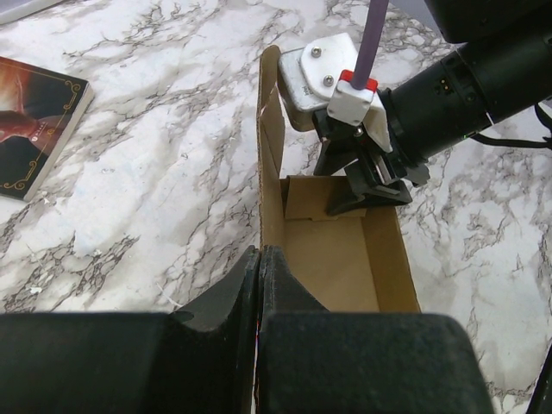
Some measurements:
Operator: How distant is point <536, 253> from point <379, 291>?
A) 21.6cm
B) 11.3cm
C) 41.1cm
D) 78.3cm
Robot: A
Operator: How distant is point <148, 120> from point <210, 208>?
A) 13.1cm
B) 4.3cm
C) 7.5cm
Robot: A
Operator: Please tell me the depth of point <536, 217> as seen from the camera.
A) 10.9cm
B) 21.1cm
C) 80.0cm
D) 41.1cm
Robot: D
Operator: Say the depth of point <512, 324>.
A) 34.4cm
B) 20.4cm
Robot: A
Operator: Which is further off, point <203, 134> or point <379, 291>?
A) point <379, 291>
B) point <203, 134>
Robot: B
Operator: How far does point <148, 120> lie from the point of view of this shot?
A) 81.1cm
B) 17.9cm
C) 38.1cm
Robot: C
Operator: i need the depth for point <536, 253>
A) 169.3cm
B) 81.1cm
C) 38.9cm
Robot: C
